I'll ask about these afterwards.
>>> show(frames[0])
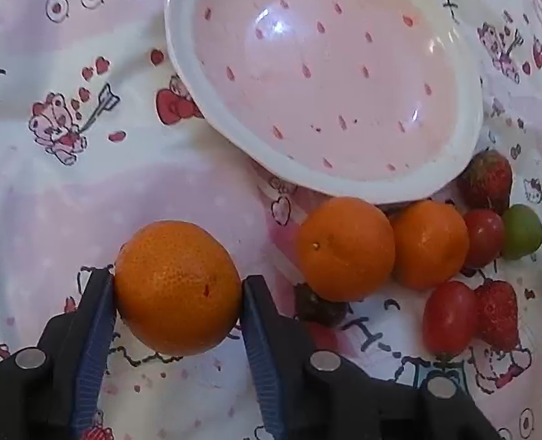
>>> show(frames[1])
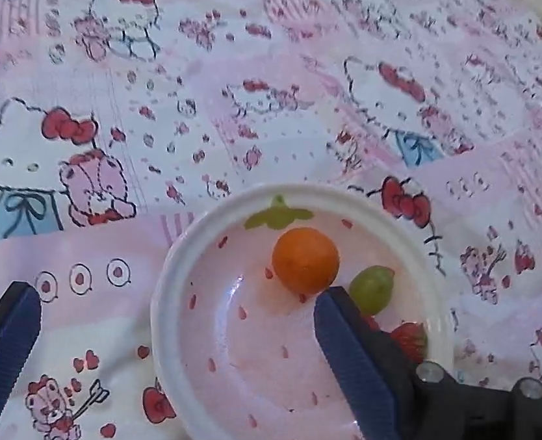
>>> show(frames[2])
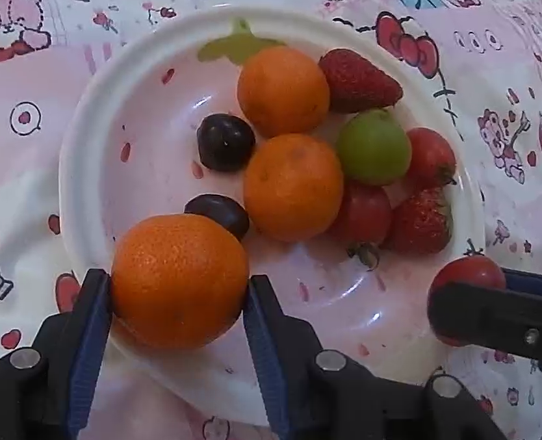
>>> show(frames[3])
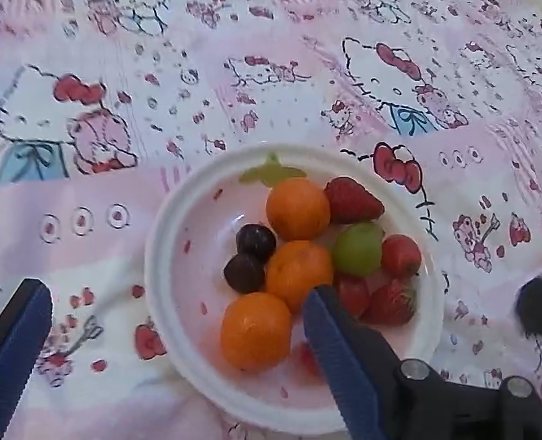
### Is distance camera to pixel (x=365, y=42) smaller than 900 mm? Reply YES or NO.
YES

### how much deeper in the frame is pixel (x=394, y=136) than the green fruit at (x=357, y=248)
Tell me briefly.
Something like 90 mm.

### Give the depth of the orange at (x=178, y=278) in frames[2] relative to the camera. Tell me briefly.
Approximately 106 mm.

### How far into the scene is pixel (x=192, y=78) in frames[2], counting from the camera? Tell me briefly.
It's about 184 mm away.

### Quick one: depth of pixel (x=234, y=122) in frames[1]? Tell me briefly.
That's 313 mm.

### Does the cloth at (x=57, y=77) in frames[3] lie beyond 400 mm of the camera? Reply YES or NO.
NO

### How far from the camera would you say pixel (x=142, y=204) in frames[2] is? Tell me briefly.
Maybe 161 mm.

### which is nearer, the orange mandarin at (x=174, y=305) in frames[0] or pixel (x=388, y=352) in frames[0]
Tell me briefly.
The orange mandarin at (x=174, y=305) in frames[0], I think.

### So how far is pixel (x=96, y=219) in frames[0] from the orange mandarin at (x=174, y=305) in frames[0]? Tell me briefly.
They're about 74 mm apart.

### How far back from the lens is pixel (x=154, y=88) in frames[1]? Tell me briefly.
That's 313 mm.

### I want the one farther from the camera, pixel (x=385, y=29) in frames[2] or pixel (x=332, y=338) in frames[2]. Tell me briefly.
The more distant is pixel (x=385, y=29) in frames[2].

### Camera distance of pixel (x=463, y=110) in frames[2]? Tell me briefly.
The camera is 233 mm from pixel (x=463, y=110) in frames[2].

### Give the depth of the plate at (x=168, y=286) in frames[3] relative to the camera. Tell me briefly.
Depth: 222 mm.

